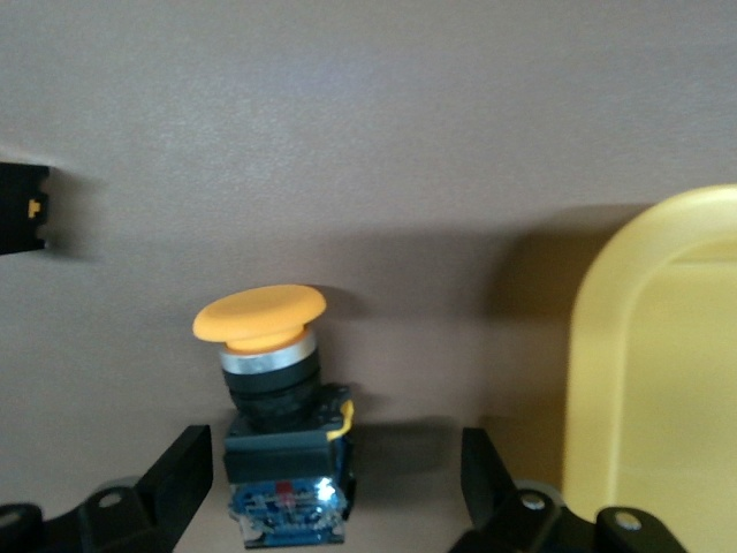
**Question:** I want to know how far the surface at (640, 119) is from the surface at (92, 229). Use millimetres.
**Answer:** 182 mm

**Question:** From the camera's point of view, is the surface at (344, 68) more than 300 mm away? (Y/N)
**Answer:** N

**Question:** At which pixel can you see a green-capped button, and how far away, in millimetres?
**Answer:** not in view

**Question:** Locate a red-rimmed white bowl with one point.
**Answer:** red-rimmed white bowl not found

